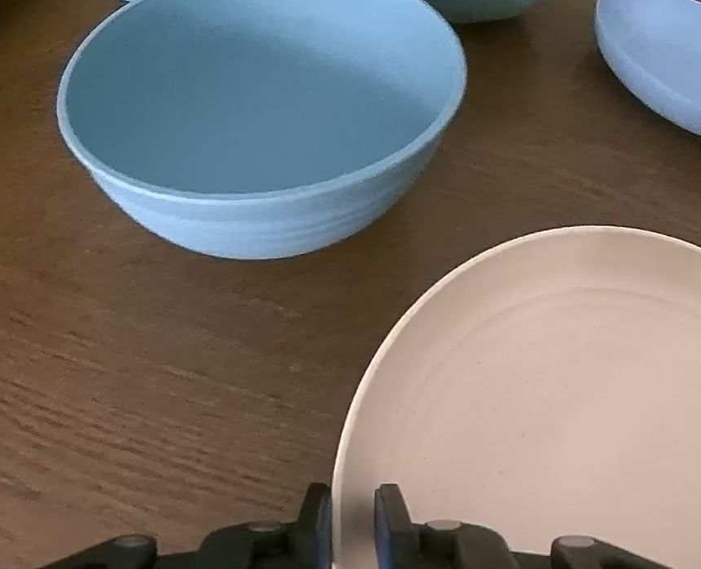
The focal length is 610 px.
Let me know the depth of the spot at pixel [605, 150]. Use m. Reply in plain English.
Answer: Looks like 0.292 m.
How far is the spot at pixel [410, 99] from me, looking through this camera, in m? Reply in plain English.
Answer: The spot at pixel [410, 99] sits about 0.245 m away.
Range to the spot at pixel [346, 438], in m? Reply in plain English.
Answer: Estimated at 0.158 m.
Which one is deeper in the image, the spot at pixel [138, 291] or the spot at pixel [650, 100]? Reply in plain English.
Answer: The spot at pixel [650, 100] sits farther back.
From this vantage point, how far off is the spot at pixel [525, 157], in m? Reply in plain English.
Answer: Around 0.285 m.
